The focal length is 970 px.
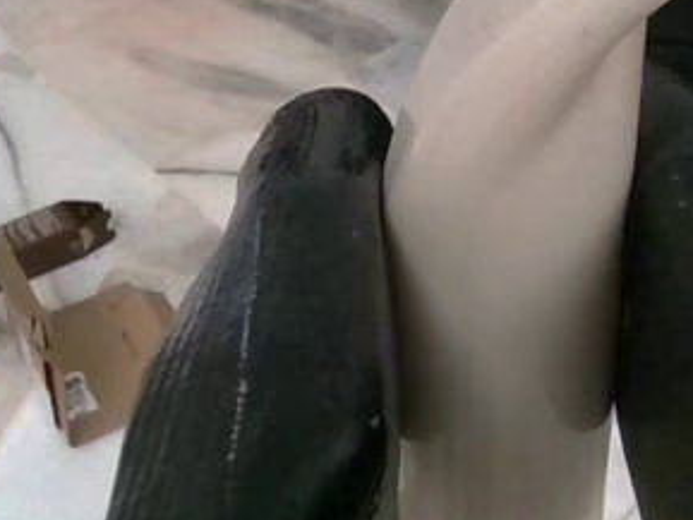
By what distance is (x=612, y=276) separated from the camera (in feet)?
0.235

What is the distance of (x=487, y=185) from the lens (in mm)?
66

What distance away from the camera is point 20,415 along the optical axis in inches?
34.30

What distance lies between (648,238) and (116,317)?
889 mm

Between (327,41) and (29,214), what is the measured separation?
0.483 meters

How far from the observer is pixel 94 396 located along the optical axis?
34.17 inches

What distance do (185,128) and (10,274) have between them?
1.159ft

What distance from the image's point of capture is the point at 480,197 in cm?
6.6

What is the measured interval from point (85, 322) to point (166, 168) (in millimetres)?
233

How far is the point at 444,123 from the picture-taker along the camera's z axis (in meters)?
0.066

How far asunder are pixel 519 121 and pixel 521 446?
0.107ft

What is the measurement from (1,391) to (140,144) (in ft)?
1.114

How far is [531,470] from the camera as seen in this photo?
0.282 feet

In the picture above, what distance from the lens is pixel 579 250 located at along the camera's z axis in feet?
0.225

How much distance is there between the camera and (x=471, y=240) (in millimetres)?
69

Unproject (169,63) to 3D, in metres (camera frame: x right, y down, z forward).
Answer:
(-0.224, -0.252, 1.216)

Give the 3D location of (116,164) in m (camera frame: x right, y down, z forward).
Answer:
(-0.256, -0.110, 1.085)

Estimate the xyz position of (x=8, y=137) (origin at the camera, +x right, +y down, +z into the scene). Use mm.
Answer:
(-383, -142, 1106)
